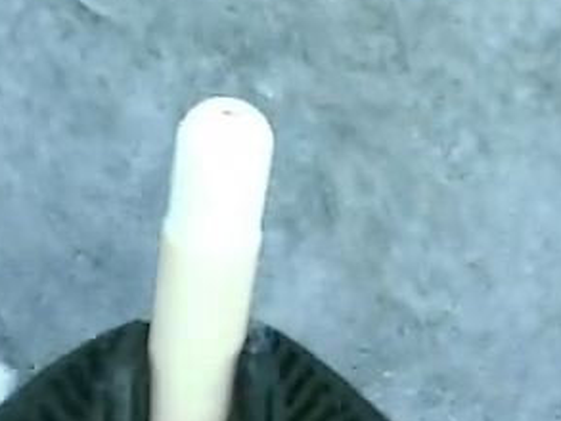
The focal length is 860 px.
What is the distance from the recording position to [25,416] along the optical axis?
10.3 centimetres

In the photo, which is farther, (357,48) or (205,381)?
(357,48)

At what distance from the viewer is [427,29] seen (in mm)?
171

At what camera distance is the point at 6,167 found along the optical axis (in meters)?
0.18

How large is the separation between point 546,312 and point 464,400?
2.9 centimetres

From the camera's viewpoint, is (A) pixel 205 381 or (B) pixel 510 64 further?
(B) pixel 510 64

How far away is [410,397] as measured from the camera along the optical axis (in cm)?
20.6

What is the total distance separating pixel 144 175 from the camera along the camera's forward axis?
0.18 meters

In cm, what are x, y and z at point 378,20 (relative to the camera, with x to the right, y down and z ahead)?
(1.9, -3.7, 17.0)

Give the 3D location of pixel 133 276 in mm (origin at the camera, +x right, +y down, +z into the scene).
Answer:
(-33, 15, 193)

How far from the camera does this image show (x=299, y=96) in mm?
176

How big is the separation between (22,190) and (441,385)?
0.346 feet

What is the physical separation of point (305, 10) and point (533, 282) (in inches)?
3.09

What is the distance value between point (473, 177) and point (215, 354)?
8.6 centimetres

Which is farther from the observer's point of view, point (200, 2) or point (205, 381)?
point (200, 2)

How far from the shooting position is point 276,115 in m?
0.18

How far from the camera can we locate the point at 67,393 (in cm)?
10.8
